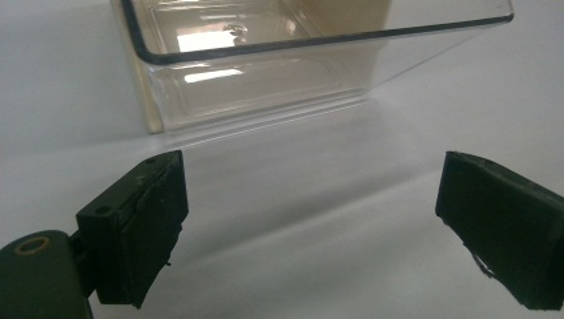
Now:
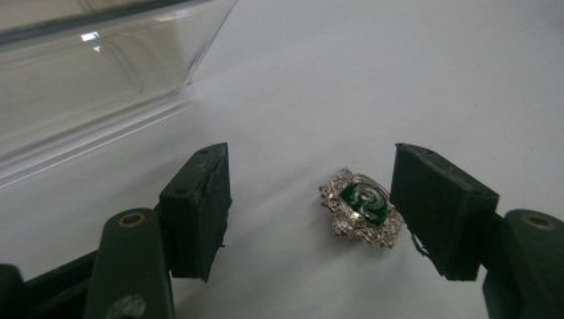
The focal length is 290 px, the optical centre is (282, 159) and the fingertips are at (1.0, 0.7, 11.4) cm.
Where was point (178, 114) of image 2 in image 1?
[362, 105]
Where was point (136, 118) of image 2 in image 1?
[332, 103]
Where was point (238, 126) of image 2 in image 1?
[405, 122]
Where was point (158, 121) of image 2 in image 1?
[347, 108]
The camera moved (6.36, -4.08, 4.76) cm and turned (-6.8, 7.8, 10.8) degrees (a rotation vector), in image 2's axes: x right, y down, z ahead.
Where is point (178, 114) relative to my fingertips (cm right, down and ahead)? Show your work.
In image 1: (362, 105)
Lens distortion: small
Without the rotation = (362, 105) rotated by (6.8, -7.8, -10.8) degrees = (308, 60)
Parallax in x = 308 - 178 = 130 px
Pixels from centre = 308 - 282 = 26 px
Depth = (focal length * move right - pixels from centre * move ahead) / parallax = (290 * 6.36 - 26 * 4.76) / 130 = (1844.4 - 123.76) / 130 = 1720.64 / 130 = 13.2 cm
Right of the camera = (x - centre x) * depth / focal length = (178 - 282) * 13.2 / 290 = -4.7 cm
Down from the camera = (y - centre y) * depth / focal length = (114 - 159) * 13.2 / 290 = -2.0 cm
Offset = (right, down, depth) - fingertips = (-4.7, -2.0, 13.2) - (1.0, 0.7, 11.4) = (-5.7, -2.7, 1.8) cm
Is that point where the fingertips would close? no
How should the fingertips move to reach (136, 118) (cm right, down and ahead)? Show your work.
In image 1: (332, 103)
Lens distortion: small
Without the rotation = (332, 103) rotated by (6.8, -7.8, -10.8) degrees = (278, 62)
Parallax in x = 278 - 136 = 142 px
Pixels from centre = 278 - 282 = -4 px
Depth = (focal length * move right - pixels from centre * move ahead) / parallax = (290 * 6.36 - (-4) * 4.76) / 142 = (1844.4 - (-19.04)) / 142 = 1863.44 / 142 = 13.1 cm
Right of the camera = (x - centre x) * depth / focal length = (136 - 282) * 13.1 / 290 = -6.6 cm
Down from the camera = (y - centre y) * depth / focal length = (118 - 159) * 13.1 / 290 = -1.9 cm
Offset = (right, down, depth) - fingertips = (-6.6, -1.9, 13.1) - (1.0, 0.7, 11.4) = (-7.6, -2.6, 1.7) cm
Is that point where the fingertips would close? no
